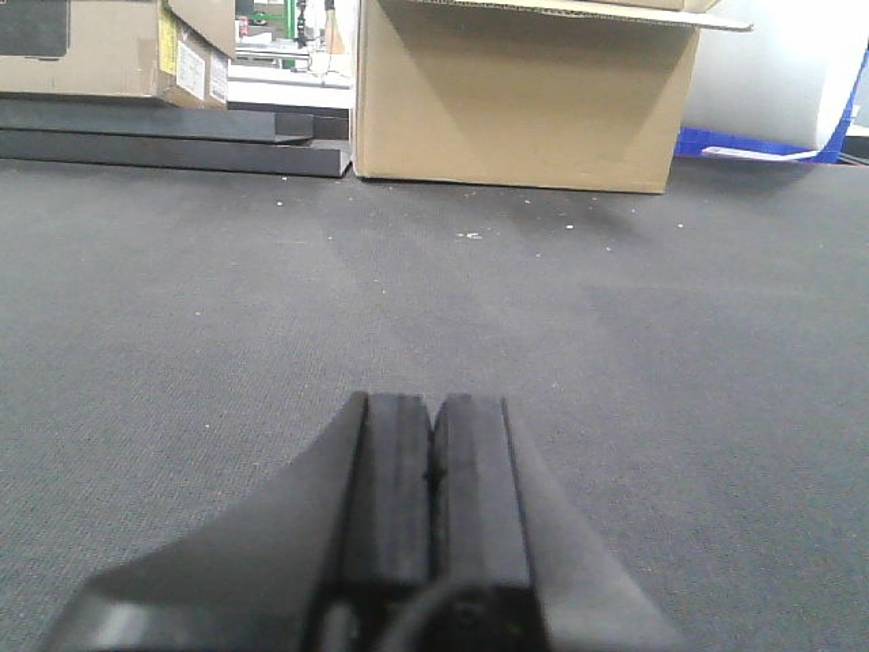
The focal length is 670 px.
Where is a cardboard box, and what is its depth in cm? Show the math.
Position in the image: (523, 93)
Opposite edges: (355, 97), (685, 97)
Apparent size = 685 - 355 = 330 px
Actual size: about 45.0 cm
Distance from the camera = focal length * actual size / apparent size = 670 * 45.0 / 330 = 91.4 cm
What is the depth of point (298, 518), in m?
0.08
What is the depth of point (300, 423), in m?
0.37
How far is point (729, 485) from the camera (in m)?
0.35
